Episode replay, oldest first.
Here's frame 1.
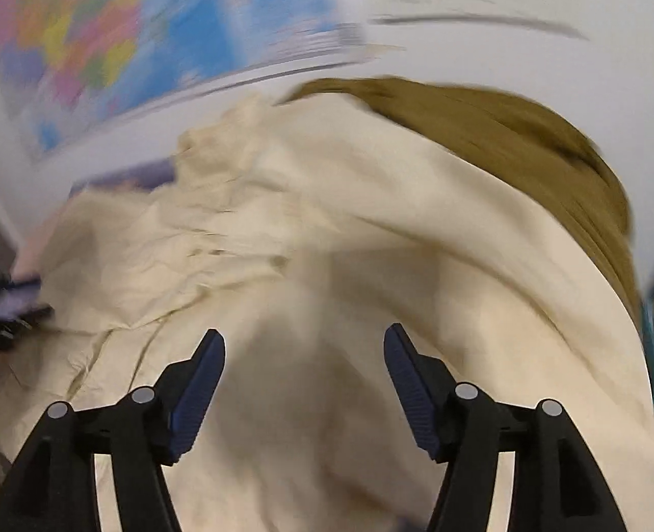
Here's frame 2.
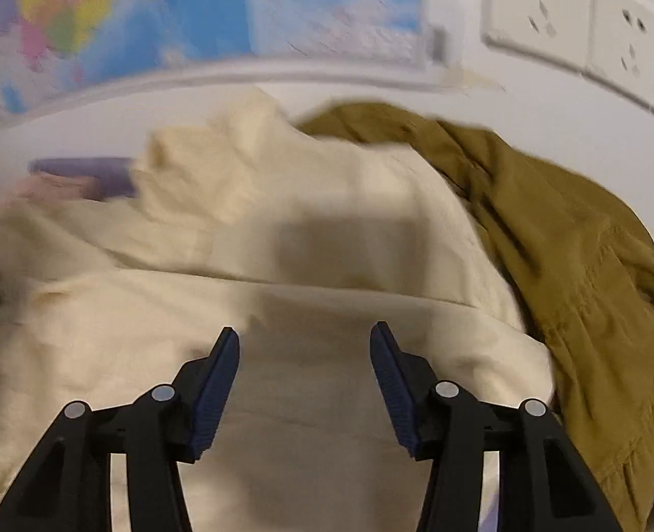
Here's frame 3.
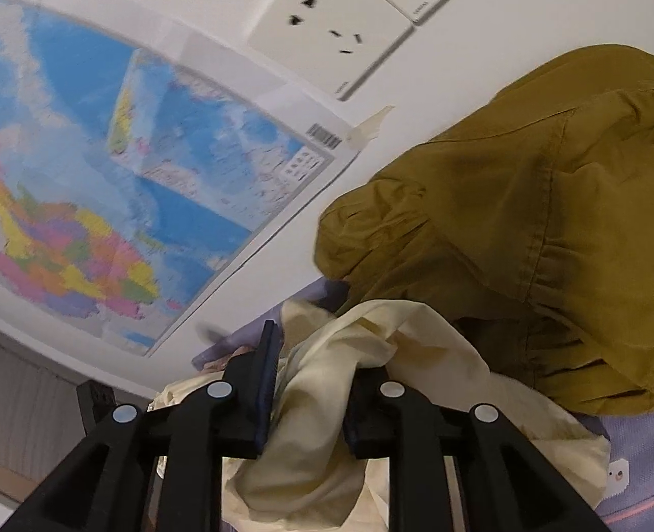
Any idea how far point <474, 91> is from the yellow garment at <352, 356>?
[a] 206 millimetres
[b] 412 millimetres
[a]
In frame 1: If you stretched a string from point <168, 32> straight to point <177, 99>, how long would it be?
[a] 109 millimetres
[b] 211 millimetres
[a]
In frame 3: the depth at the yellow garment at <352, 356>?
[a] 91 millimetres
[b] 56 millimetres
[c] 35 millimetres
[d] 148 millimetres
[a]
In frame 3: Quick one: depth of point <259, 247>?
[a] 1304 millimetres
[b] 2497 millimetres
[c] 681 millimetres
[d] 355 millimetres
[d]
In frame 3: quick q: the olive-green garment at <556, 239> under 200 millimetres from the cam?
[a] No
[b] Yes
[b]
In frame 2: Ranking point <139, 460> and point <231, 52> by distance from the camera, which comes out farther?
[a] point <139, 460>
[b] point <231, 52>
[b]
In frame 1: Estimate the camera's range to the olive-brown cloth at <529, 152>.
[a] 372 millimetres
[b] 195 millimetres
[b]
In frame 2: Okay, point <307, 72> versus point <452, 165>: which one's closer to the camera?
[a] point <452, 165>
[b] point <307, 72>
[a]
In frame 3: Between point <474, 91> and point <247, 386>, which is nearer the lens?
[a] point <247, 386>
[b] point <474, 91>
[a]
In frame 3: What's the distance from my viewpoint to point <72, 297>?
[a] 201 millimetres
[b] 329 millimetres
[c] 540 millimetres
[c]
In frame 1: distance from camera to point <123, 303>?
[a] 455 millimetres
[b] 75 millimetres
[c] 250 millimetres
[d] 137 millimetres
[c]
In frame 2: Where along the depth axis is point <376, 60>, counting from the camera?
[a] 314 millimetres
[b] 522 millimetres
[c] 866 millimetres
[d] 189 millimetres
[d]
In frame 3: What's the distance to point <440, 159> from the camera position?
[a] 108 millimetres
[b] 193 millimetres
[b]
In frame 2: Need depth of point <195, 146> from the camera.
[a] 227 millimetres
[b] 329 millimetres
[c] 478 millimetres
[a]
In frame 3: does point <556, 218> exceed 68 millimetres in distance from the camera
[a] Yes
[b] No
[a]
